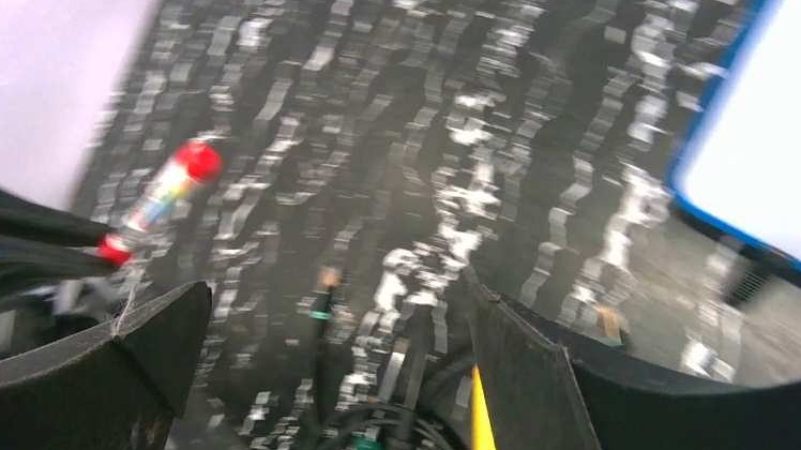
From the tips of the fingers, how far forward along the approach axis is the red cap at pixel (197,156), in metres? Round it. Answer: Roughly 0.03 m
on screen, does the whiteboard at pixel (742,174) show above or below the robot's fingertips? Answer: Above
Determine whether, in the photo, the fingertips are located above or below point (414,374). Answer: Above
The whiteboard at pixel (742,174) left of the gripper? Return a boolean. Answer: False
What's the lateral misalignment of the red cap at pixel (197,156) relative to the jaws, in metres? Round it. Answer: Left: 0.04 m
